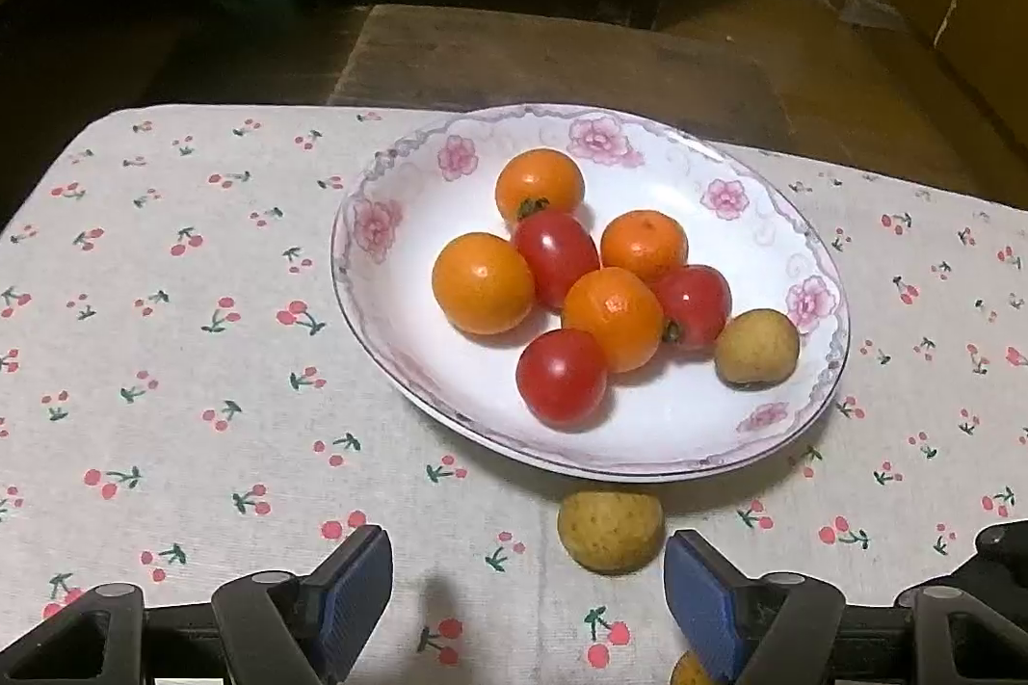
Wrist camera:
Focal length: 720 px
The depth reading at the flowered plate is 0.237m.
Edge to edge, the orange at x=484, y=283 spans 0.031m.
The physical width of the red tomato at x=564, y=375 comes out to 0.028m.
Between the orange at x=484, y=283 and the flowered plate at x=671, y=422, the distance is 0.077m.
